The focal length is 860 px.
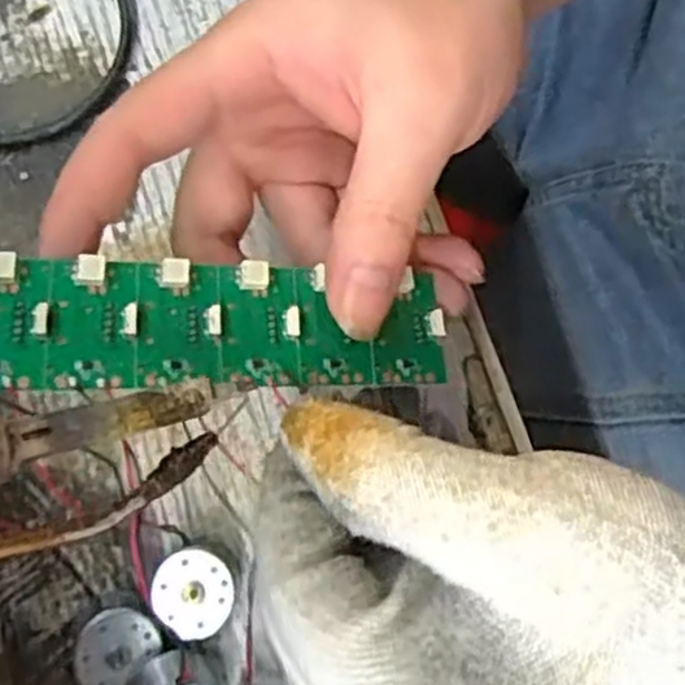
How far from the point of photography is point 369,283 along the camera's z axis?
0.217 meters

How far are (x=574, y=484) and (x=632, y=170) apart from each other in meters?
0.240

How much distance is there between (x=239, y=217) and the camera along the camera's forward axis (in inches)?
9.36

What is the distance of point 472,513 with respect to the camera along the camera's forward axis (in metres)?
0.184

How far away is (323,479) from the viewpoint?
196 mm

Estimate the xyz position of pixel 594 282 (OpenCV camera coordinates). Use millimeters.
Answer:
(120, -32, 416)

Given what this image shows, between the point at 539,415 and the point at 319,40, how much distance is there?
0.235 metres

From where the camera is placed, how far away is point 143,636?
0.848 feet

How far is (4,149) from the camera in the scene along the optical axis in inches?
11.34

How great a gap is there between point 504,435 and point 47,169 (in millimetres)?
173

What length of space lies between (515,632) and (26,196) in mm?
203

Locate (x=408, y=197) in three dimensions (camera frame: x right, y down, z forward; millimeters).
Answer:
(16, -37, 211)

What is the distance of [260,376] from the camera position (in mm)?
217

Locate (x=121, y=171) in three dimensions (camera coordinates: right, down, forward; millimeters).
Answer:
(-55, -43, 209)

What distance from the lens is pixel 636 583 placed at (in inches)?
7.09

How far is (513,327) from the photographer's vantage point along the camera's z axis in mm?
426

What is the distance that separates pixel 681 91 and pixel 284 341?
0.261m
